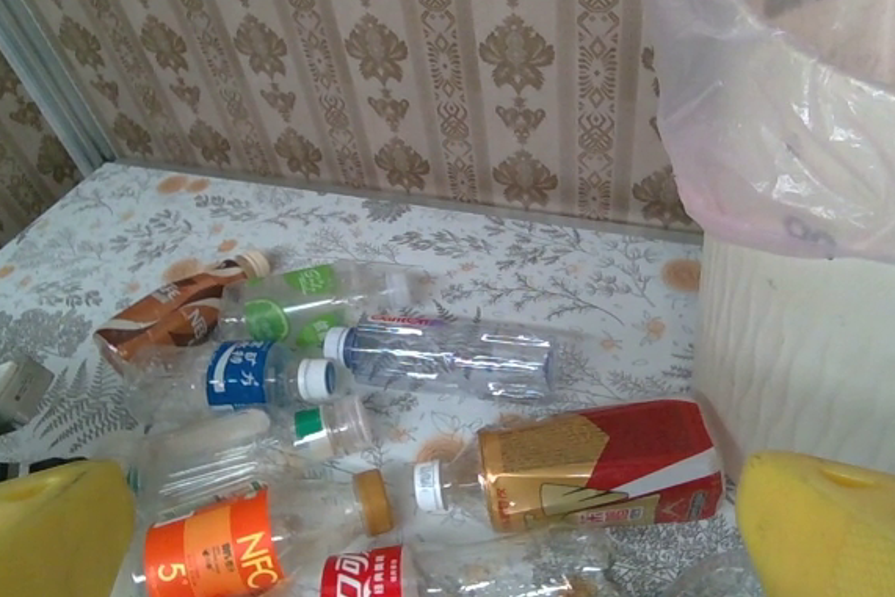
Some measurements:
Are both of these false from the camera's view: 'the orange NFC bottle at pixel (218, 549) is right of the gripper' and 'the gripper is left of the orange NFC bottle at pixel (218, 549)'?
(1) no (2) yes
=> 2
Which of the gold-and-red bottle at pixel (602, 466) or the orange NFC bottle at pixel (218, 549) would come nearer the other if slid rightward in the camera's view?
(1) the gold-and-red bottle (2) the orange NFC bottle
=> 2
